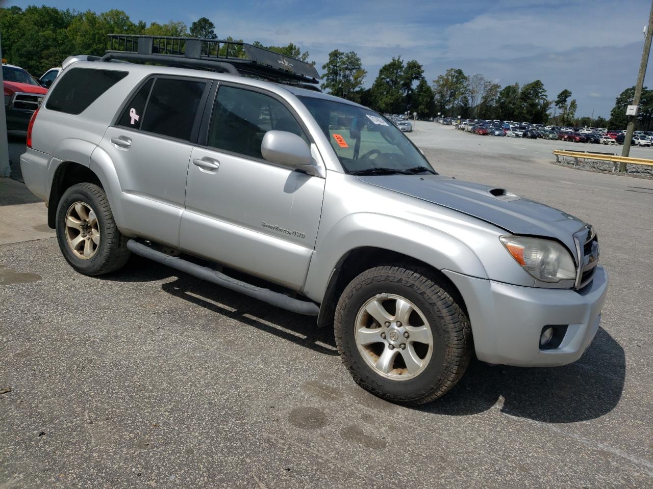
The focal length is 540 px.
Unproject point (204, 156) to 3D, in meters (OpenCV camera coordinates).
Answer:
(-0.87, -0.63, 3.87)

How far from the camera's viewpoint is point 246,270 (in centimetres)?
376

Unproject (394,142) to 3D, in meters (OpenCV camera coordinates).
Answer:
(0.55, -0.82, 4.34)

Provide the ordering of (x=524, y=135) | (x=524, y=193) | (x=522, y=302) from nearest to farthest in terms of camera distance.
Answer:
(x=522, y=302), (x=524, y=193), (x=524, y=135)

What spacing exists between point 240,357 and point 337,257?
0.97 m

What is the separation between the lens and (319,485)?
243cm

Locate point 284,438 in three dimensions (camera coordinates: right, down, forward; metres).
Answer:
(-0.21, 0.99, 2.75)

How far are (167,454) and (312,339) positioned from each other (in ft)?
5.29

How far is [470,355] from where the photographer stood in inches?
120

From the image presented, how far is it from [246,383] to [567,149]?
43.0 metres

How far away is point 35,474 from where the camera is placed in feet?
7.68

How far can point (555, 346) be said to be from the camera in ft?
9.71

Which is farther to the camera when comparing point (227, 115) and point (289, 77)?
point (289, 77)

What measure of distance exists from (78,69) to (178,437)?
362 centimetres

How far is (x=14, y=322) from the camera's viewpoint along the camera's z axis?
12.5 ft

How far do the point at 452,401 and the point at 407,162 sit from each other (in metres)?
1.83

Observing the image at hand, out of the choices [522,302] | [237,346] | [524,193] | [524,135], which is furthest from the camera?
[524,135]

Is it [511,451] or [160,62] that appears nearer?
[511,451]

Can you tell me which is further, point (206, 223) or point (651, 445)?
point (206, 223)

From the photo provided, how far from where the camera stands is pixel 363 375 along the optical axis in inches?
127

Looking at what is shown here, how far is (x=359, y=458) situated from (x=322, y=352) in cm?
121

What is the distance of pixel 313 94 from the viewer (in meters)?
4.07

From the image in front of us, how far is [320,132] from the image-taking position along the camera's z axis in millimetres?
3604
